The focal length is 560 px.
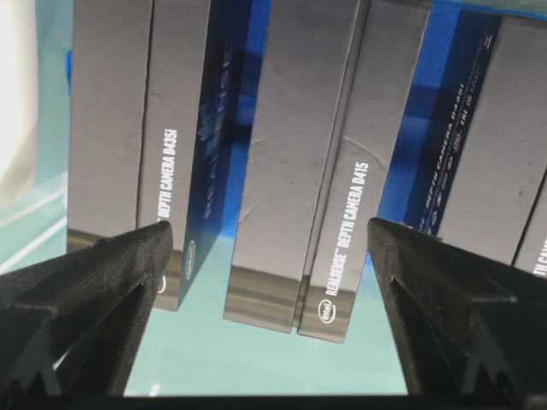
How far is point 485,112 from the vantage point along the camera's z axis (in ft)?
0.647

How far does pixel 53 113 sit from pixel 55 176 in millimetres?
36

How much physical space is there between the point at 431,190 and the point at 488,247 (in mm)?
41

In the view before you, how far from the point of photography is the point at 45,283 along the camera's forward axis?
100 mm

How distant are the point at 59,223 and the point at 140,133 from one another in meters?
0.135

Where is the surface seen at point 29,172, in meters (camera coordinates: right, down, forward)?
(-0.122, -0.021, 0.282)

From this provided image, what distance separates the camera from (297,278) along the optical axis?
0.762 feet

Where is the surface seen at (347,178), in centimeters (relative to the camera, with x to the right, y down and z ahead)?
(3.0, -1.3, 21.3)

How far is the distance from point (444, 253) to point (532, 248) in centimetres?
11.7

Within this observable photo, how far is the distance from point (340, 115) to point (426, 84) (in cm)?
9.8

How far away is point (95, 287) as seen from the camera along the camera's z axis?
0.102 m

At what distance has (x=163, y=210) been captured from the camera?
232mm

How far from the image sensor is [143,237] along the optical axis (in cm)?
13.0

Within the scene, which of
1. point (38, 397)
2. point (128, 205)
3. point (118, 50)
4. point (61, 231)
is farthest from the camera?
point (61, 231)

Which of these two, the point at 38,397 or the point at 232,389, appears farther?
the point at 232,389

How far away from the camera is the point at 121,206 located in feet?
0.767

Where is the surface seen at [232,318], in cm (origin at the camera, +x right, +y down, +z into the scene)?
(-1.7, 4.7, 24.6)

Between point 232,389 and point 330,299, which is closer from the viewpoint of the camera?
point 330,299

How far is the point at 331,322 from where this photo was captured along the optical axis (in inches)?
9.37

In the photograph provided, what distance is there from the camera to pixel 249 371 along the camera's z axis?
397mm

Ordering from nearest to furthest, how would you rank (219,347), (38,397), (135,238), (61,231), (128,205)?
(38,397), (135,238), (128,205), (61,231), (219,347)

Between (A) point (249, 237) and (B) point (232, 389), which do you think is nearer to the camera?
(A) point (249, 237)

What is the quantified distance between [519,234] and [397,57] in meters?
0.082
